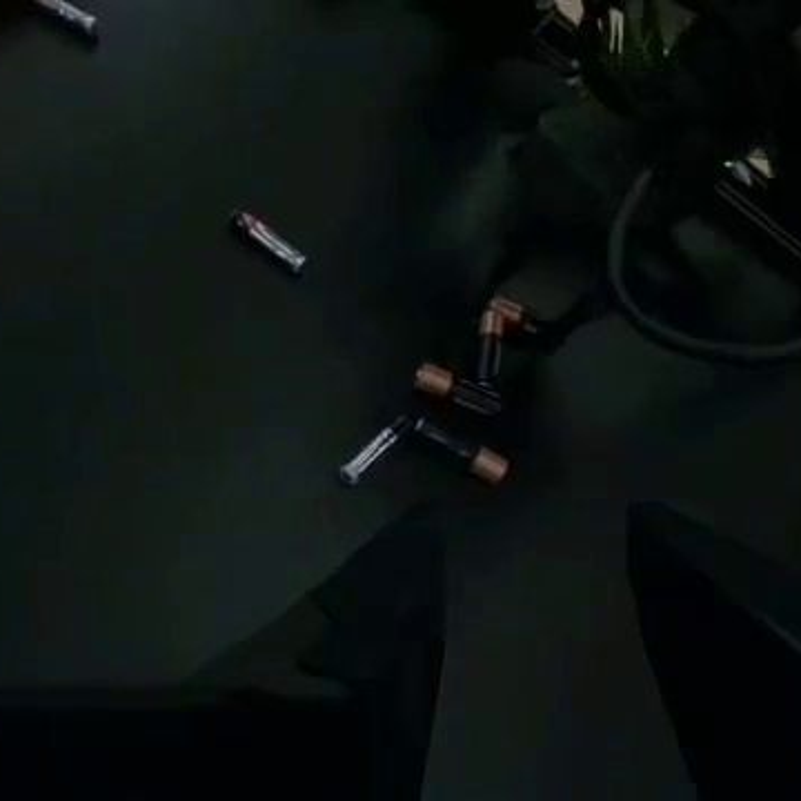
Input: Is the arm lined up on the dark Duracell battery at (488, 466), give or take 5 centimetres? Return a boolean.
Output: False
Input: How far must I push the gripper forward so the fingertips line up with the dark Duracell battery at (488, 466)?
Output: 227 millimetres.
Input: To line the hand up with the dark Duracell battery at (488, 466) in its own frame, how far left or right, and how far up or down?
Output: 2 millimetres left / 93 millimetres down.
